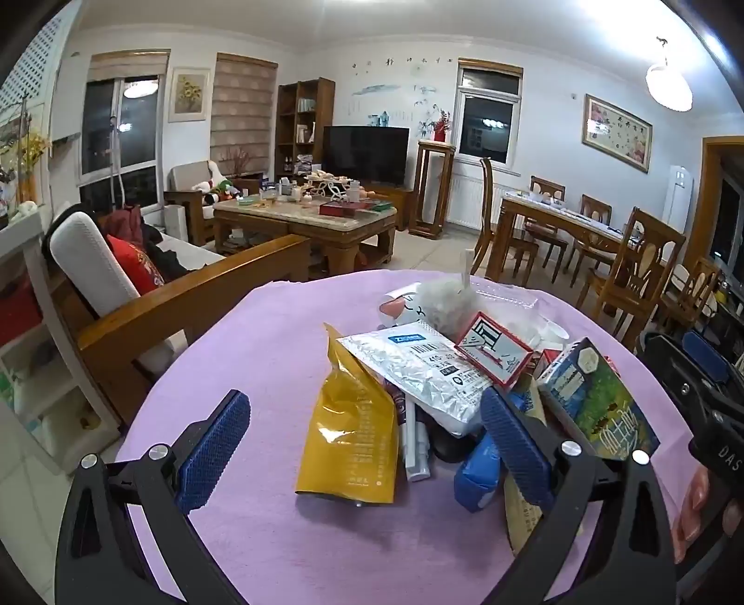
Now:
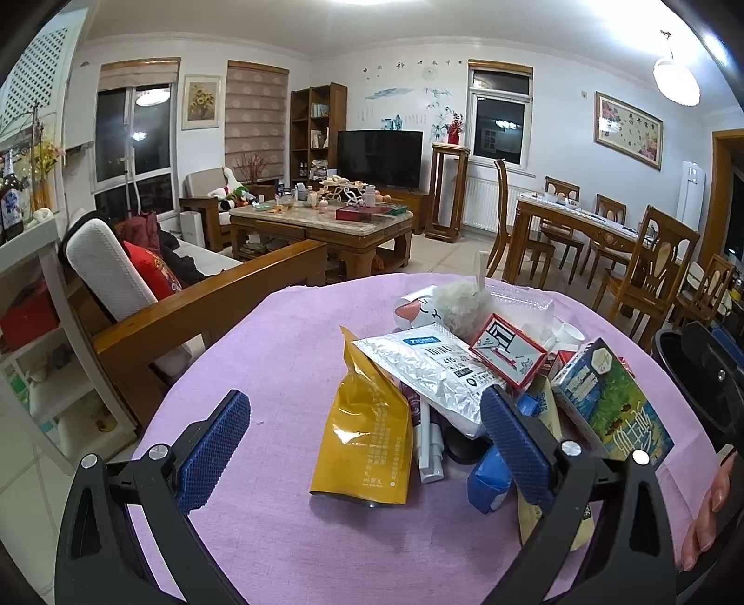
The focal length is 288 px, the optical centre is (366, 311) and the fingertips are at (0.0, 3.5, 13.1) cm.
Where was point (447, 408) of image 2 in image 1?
[433, 407]
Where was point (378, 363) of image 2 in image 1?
[363, 361]
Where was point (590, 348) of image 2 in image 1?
[576, 347]
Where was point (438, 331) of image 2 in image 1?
[423, 329]
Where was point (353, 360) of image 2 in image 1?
[337, 357]
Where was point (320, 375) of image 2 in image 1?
[303, 372]
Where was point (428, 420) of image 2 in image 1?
[413, 418]
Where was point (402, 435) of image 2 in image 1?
[387, 433]
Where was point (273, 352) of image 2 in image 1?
[256, 349]
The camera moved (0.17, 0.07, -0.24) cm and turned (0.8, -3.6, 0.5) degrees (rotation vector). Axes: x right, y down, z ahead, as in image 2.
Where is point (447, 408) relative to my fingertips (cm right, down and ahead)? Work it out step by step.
In image 1: (433, 407)
Lens distortion: small
Without the rotation = (433, 407) rotated by (-0.8, 3.6, -0.5) degrees = (454, 412)
Shift in x = 454 - 447 = 7 px, too small to triangulate
Estimated depth ≈ 14.5 cm
Right of the camera ≈ 4.4 cm
Down from the camera ≈ 5.2 cm
Offset = (right, down, depth) - fingertips = (4.4, 5.2, 14.5) - (0.0, 3.5, 13.1) = (4.4, 1.7, 1.4) cm
Would closing now pinch that exact spot? no
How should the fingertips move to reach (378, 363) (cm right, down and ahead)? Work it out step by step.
In image 1: (363, 361)
Lens distortion: small
Without the rotation = (363, 361) rotated by (-0.8, 3.6, -0.5) degrees = (382, 365)
Shift in x = 382 - 378 = 4 px, too small to triangulate
Estimated depth ≈ 17.7 cm
Right of the camera = (x - centre x) * depth / focal length = (378 - 366) * 17.7 / 288 = 0.7 cm
Down from the camera = (y - centre y) * depth / focal length = (363 - 311) * 17.7 / 288 = 3.2 cm
Offset = (right, down, depth) - fingertips = (0.7, 3.2, 17.7) - (0.0, 3.5, 13.1) = (0.7, -0.3, 4.6) cm
Would closing now pinch that exact spot? no
